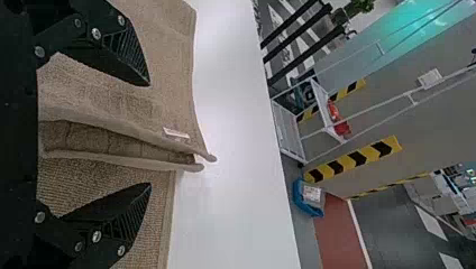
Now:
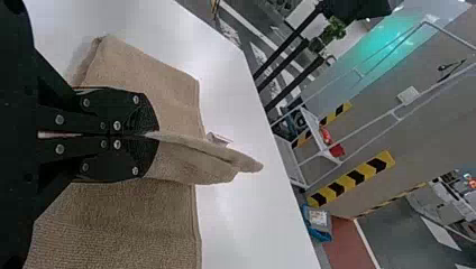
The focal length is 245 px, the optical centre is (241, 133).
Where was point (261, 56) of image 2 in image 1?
[277, 21]
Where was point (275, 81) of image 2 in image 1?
[289, 49]
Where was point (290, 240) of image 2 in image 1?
[266, 214]
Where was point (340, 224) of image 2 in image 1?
[334, 203]
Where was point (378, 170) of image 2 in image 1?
[382, 155]
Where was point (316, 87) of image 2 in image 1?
[331, 60]
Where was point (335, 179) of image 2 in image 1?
[335, 158]
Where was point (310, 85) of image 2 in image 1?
[325, 58]
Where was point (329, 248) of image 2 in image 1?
[319, 223]
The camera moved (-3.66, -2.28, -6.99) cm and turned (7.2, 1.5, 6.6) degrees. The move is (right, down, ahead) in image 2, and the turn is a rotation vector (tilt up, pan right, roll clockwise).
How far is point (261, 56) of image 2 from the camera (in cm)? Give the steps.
In image 1: (277, 21)
Lens distortion: small
With the camera's turn undone = (277, 21) rotated by (-7.2, -1.5, -6.6) degrees = (258, 54)
Disparity in x = 258 - 261 = -3 px, too small to triangulate
Depth: about 440.5 cm
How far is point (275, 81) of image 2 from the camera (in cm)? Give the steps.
In image 1: (289, 49)
Lens distortion: small
With the camera's turn undone = (289, 49) rotated by (-7.2, -1.5, -6.6) degrees = (273, 78)
Disparity in y = 78 - 81 = -3 px, too small to triangulate
Depth: about 402.5 cm
